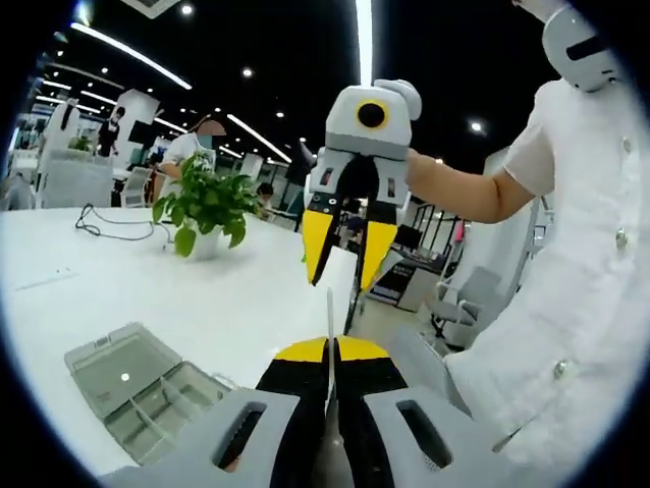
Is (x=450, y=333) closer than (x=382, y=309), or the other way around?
(x=450, y=333)

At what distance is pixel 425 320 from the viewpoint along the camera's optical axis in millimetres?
2488

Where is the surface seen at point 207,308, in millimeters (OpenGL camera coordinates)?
(-256, -139, -402)

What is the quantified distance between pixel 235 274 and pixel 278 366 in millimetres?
612

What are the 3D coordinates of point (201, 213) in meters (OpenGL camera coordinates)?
(-0.363, 0.089, -0.552)

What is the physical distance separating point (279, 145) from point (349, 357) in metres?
5.753

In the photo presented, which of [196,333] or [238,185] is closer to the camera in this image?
[196,333]

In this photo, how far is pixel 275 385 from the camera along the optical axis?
0.063 m

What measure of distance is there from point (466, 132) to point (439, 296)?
8.276ft

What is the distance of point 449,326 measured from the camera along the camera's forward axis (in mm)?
1940

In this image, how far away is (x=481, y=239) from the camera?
211.2 centimetres

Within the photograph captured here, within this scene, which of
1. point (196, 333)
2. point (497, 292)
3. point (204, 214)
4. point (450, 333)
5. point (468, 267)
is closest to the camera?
point (196, 333)

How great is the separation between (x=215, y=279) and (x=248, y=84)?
4063mm

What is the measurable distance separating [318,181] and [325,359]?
12.9cm

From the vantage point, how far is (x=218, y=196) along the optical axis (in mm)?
560

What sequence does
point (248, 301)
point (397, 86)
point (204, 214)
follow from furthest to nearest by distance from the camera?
1. point (204, 214)
2. point (248, 301)
3. point (397, 86)

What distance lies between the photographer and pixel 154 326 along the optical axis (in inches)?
10.59

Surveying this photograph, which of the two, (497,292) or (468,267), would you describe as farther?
(468,267)

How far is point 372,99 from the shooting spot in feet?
0.461

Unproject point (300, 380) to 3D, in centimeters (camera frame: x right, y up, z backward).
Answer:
(-0.9, -5.1, -6.8)

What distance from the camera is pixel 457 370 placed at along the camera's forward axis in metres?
0.162

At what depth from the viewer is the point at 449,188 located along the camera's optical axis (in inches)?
10.99

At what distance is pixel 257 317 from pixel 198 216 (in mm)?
342
